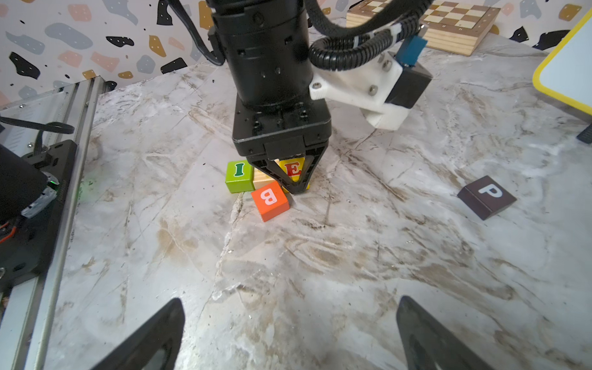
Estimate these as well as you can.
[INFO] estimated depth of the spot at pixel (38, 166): 277mm
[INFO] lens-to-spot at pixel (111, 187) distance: 263mm
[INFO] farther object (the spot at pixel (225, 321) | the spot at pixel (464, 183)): The spot at pixel (464, 183)
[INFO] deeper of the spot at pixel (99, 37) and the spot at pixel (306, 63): The spot at pixel (99, 37)
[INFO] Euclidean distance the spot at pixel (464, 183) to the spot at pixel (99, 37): 643mm
